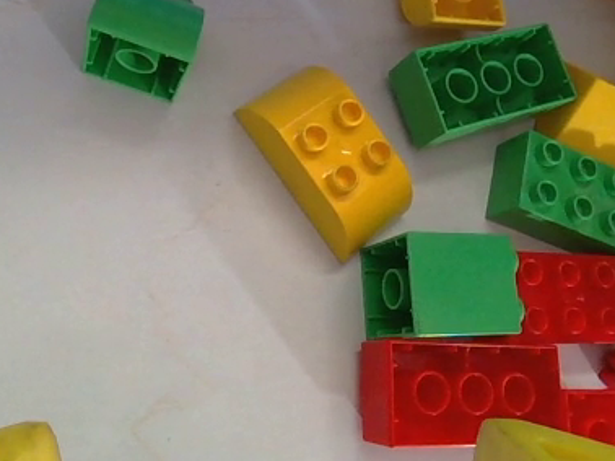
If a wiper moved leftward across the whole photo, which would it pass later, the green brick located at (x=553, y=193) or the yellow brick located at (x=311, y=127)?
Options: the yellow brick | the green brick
the yellow brick

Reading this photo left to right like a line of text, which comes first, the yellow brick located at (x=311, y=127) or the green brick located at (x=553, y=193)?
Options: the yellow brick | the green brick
the yellow brick

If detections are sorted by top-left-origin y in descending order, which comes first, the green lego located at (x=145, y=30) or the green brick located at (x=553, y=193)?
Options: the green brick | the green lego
the green brick

